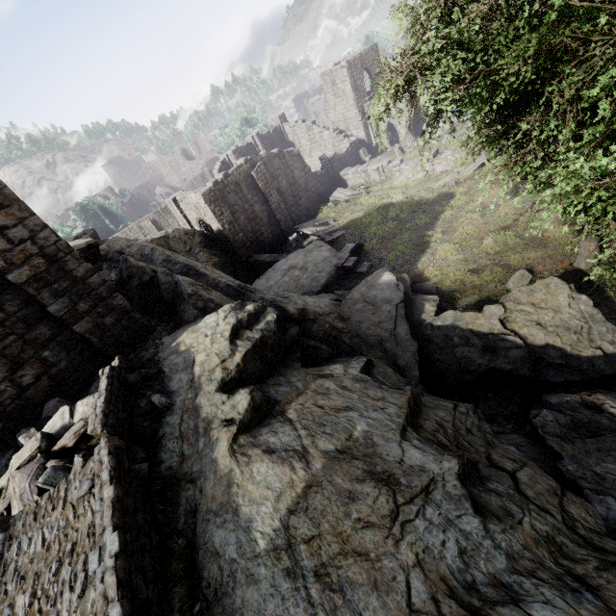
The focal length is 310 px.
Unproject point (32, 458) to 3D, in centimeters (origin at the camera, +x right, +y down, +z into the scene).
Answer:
(-499, 272, 557)

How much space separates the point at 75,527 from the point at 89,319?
16.7 ft

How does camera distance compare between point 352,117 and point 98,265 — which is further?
point 352,117

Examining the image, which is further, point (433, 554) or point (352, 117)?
point (352, 117)

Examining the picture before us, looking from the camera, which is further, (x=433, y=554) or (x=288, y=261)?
(x=288, y=261)

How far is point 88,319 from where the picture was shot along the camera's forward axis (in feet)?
25.2

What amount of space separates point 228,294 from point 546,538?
35.0ft

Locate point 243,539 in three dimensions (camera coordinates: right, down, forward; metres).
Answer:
(-0.79, 2.86, 3.81)

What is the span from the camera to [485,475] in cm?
405

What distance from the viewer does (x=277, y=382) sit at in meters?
6.81

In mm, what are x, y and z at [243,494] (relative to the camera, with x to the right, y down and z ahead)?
(-893, 2560, 4234)

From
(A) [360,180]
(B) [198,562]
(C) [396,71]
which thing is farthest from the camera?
(A) [360,180]

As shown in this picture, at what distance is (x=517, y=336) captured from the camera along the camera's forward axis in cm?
862

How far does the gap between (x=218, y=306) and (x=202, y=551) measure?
6466mm

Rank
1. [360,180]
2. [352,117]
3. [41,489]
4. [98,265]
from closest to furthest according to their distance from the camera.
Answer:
[41,489] → [98,265] → [360,180] → [352,117]

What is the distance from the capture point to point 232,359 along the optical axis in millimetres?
6754

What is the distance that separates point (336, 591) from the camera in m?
3.12

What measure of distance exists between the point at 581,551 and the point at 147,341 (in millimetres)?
9266

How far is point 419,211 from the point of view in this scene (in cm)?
2067

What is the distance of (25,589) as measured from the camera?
368 centimetres

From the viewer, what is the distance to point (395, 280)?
44.8 feet

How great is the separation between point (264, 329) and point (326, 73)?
38.7 metres

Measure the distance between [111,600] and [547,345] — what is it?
10.0 meters
